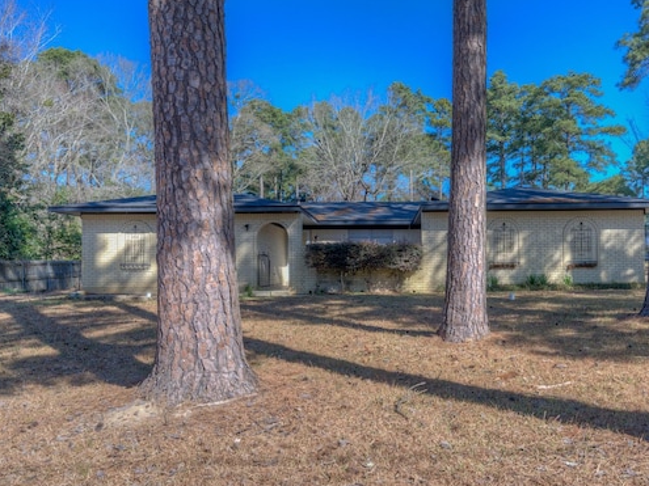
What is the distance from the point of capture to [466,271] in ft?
19.5

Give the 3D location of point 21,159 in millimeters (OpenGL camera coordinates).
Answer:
(-14116, 3903, -23203)

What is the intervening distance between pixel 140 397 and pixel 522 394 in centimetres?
324

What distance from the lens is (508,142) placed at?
32049mm

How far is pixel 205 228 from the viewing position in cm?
402

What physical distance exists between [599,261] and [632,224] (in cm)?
152

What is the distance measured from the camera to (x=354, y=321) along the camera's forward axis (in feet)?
26.1

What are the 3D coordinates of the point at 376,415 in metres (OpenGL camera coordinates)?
(0.40, -1.31, -3.51)

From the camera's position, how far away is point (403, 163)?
3040 cm

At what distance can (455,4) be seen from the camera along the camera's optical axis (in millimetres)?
6311

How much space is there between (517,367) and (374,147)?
2703cm

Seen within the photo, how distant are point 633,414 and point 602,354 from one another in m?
1.95

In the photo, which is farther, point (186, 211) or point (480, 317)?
point (480, 317)

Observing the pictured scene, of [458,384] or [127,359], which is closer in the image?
[458,384]

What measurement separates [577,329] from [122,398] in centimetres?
582

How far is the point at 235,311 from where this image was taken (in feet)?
13.6

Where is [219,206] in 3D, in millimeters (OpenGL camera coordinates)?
(-888, 311, -4107)

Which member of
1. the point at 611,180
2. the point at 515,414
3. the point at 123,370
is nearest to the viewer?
the point at 515,414

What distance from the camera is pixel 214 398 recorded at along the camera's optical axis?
3.88m

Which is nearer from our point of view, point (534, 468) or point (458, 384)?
point (534, 468)

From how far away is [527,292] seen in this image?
12.6m

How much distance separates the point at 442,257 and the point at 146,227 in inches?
379

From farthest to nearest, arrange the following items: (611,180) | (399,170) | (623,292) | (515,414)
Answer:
(611,180) → (399,170) → (623,292) → (515,414)
